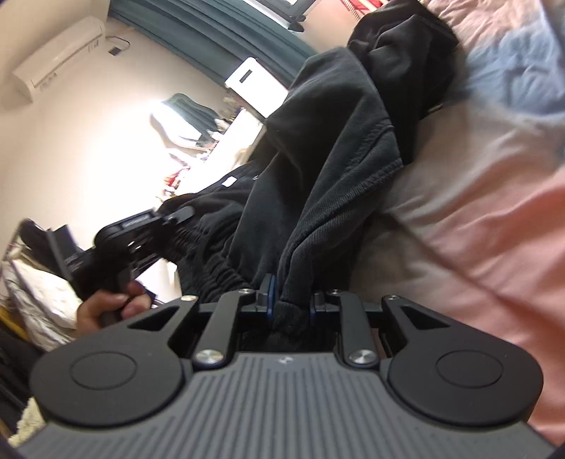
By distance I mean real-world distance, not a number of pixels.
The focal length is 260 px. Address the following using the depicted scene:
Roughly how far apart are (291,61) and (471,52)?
176.5 centimetres

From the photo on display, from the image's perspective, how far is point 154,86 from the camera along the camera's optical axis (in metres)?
1.724

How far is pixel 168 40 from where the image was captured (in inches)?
68.69

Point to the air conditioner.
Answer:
(60, 57)

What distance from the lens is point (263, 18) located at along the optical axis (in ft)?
4.765

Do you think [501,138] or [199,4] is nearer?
[501,138]

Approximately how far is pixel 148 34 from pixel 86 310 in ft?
8.401

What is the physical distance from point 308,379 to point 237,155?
5.085ft

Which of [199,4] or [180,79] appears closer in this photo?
[199,4]

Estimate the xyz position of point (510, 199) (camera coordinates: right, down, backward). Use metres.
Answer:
(0.154, -0.015, -0.135)

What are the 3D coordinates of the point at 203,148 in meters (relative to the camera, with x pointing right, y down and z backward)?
(-0.627, -0.535, -1.823)

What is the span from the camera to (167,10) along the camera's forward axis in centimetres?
148.2

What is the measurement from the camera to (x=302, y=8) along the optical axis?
140.1 centimetres

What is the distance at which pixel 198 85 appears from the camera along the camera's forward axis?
1962 mm

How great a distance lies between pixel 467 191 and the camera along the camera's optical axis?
0.170 meters

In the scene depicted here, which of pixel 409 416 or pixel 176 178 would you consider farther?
pixel 176 178

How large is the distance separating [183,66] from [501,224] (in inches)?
98.18

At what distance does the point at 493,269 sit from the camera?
127 mm
